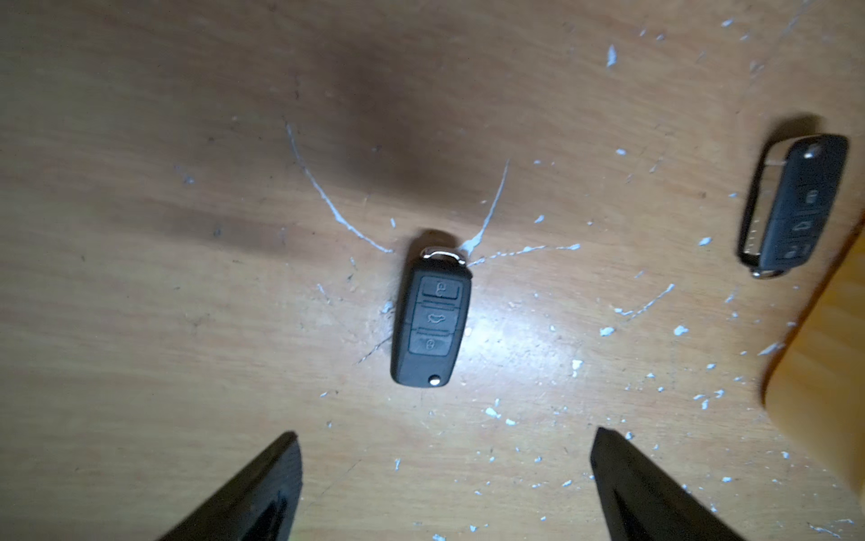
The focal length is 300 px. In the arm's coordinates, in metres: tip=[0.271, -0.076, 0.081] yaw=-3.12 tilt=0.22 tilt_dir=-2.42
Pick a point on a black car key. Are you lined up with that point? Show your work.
Black car key: pixel (434, 303)
Spot straight below the gripper: (423, 344)
Gap right in the picture: about 0.005 m
Gap up in the picture: about 0.021 m
Picture right, in the arm's axes = (cos(yaw), sin(yaw)) = (cos(-3.12), sin(-3.12)) = (-1.000, -0.022)
Picture up, in the arm's axes = (-sin(yaw), cos(yaw)) = (0.022, -1.000)
Move = gap right * picture right + gap up * picture up = 0.005 * (-1.000, -0.022) + 0.021 * (0.022, -1.000) = (-0.005, -0.021) m
Goal = tip + move = (0.271, -0.076) + (-0.005, -0.021) = (0.266, -0.097) m
Length of the move = sqrt((-0.005)^2 + (-0.021)^2) = 0.022 m
Lined up (within 0.02 m)? 0.022 >= 0.02, so no
